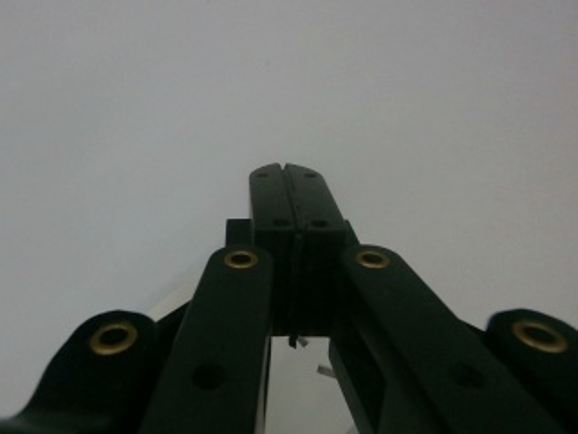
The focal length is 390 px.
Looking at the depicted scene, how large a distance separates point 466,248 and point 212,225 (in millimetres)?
113

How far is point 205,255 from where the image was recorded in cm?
17.2

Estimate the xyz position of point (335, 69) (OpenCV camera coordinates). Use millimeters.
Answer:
(27, -89, 240)

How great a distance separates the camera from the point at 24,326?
0.153 metres

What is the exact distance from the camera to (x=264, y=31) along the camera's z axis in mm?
262

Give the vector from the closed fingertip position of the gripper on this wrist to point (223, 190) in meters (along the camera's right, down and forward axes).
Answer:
(-0.028, -0.008, 0.083)

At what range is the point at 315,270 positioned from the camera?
86 mm

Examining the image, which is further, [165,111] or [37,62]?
[37,62]

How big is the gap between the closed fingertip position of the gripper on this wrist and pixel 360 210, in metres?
0.087

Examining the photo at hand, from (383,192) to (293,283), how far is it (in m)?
0.116

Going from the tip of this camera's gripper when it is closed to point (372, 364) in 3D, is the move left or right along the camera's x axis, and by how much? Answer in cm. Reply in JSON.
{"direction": "right", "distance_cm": 2.0}

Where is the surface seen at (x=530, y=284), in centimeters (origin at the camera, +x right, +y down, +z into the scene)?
(9.8, 2.8, 16.8)

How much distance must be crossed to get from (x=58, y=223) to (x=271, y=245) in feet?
0.466

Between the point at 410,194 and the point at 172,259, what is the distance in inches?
4.52

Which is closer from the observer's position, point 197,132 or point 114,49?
point 197,132

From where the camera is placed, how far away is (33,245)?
172mm

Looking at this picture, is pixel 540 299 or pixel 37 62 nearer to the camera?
pixel 540 299

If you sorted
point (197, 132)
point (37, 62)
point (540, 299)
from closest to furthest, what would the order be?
point (540, 299)
point (197, 132)
point (37, 62)

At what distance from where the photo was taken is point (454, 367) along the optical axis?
0.055 m

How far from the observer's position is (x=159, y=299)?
6.32 inches

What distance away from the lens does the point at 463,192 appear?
192 mm

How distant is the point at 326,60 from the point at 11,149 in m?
0.190

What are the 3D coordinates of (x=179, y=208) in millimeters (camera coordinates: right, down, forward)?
(-53, -4, 184)

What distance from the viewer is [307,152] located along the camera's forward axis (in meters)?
0.204

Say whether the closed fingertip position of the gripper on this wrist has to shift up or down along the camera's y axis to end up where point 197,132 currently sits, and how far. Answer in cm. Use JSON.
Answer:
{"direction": "up", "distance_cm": 4.1}

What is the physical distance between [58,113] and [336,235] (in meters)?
0.208

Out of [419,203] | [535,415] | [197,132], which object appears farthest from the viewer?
[197,132]
